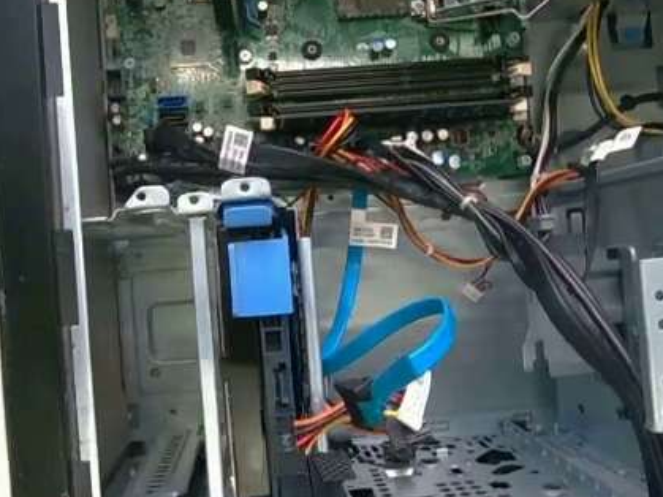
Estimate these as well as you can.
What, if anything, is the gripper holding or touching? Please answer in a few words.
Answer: Nothing; no gripper is visible.
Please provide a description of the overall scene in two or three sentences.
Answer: The photo shows the open interior of a computer case, with a green circuit board and memory slots at the top. A thick bundle of dark cables runs across the middle and down the right side, accompanied by coloured wires and a looped flat blue cable. To the left of the blue cable is a drive bay with blue plastic parts, set among grey metal panels.
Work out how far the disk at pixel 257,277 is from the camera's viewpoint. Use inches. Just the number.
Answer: 8.5
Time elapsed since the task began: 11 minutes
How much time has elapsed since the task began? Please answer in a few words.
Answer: 11 minutes
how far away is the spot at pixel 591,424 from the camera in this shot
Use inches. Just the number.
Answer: 13.6
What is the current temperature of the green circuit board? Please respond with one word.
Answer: Unknown
